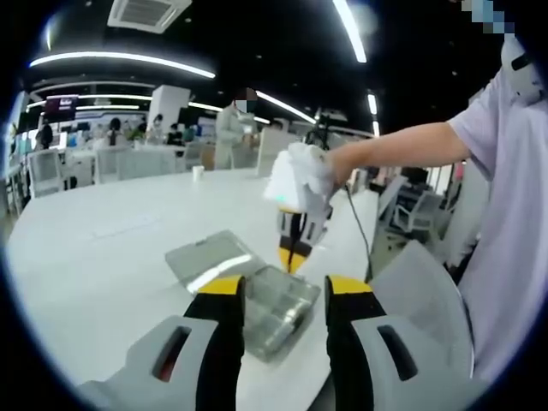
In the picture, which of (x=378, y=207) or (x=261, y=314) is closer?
(x=261, y=314)

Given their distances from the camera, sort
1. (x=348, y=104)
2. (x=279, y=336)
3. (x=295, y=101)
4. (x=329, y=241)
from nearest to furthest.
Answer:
(x=279, y=336)
(x=329, y=241)
(x=348, y=104)
(x=295, y=101)

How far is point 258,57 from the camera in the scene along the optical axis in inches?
114.01

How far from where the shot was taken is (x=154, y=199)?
63.0 centimetres

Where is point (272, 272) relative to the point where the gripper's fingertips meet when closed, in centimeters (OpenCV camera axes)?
(-1.2, 8.7, 19.8)

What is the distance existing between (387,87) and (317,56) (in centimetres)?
166.0

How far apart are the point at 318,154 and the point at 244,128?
1.647 m

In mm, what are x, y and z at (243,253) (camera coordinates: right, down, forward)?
(-75, 110, 355)

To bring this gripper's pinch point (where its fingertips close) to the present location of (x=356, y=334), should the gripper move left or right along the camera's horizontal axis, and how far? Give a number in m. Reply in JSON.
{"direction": "right", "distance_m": 0.031}

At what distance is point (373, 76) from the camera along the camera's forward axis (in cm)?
267.9

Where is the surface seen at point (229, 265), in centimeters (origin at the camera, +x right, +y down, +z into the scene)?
(-9.6, 12.3, 31.4)

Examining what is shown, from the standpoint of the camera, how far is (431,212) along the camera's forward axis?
5.604ft

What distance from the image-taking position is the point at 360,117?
491.3 centimetres

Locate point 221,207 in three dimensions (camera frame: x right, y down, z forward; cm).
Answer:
(-23.4, 3.2, 69.5)

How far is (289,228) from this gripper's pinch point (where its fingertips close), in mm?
145

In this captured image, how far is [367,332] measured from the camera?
49 millimetres

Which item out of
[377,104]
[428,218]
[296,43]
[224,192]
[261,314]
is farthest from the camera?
[377,104]

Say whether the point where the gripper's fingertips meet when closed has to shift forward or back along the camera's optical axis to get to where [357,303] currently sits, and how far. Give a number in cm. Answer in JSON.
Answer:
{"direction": "back", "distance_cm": 5.2}

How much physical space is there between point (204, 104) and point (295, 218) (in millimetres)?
5798

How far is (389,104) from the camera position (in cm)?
350.2

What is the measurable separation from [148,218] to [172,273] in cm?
28.6

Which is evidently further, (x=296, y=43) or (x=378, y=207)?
(x=296, y=43)

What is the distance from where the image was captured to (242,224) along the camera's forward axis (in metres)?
0.584

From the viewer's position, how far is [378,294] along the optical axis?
0.995 feet

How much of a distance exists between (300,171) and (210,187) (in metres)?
0.842

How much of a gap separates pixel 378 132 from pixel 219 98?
198.50 inches

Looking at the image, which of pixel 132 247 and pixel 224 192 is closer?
pixel 132 247
